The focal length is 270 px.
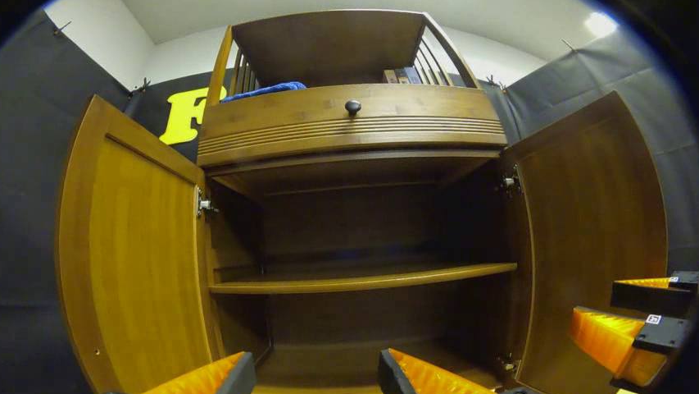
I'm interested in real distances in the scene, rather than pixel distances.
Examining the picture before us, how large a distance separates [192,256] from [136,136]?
0.24 metres

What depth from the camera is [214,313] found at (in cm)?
38.0

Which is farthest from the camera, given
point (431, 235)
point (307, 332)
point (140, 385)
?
point (431, 235)

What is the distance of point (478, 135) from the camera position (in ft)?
1.44

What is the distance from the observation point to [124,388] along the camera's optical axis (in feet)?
0.35

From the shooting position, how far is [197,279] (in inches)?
13.75

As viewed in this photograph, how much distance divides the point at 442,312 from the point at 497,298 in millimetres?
370

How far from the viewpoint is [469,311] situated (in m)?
0.58

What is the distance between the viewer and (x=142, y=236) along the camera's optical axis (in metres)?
0.23

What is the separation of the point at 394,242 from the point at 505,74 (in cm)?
144.1

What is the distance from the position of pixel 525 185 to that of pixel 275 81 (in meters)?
0.95

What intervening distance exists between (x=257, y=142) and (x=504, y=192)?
1.526 feet

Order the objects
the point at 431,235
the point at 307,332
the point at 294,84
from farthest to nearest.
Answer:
the point at 431,235 → the point at 307,332 → the point at 294,84

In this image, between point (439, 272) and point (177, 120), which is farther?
point (177, 120)

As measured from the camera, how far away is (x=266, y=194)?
0.79 metres

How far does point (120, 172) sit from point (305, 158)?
0.30 meters

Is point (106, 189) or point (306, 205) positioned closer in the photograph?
point (106, 189)

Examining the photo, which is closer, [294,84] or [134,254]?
[134,254]

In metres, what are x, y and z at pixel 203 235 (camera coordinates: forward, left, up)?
(0.403, 0.254, -0.070)

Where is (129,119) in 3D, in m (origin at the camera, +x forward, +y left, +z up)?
(0.201, 0.231, 0.110)

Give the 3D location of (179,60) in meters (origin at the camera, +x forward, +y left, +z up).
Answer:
(1.103, 0.927, 0.967)

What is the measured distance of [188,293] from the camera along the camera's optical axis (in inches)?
12.36

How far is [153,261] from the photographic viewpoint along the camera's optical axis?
240 mm
